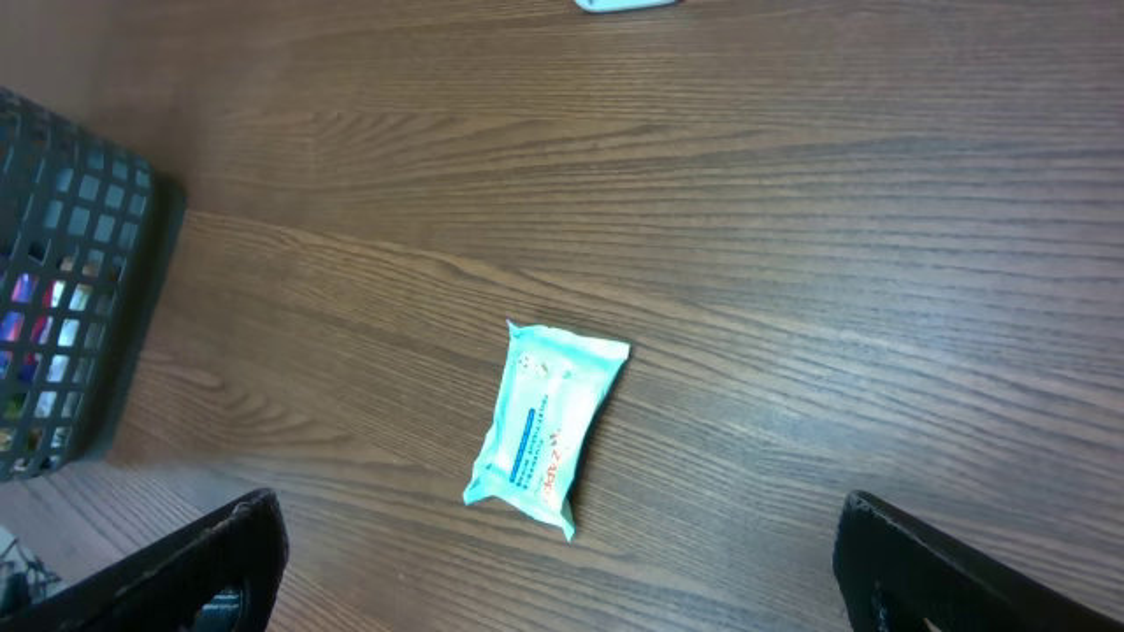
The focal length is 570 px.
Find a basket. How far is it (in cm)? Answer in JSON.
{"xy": [92, 209], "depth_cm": 54.1}
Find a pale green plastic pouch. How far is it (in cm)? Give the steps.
Position in the image: (564, 366)
Edge pixels: (517, 506), (570, 333)
Apparent size = sqrt((570 - 517)^2 + (506 - 333)^2) = 181 px
True size ≈ 11.7 cm
Distance = focal length * true size / apparent size = 570 * 11.7 / 181 = 36.8 cm
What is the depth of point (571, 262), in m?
0.410
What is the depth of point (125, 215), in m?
0.569
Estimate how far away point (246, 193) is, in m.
0.600
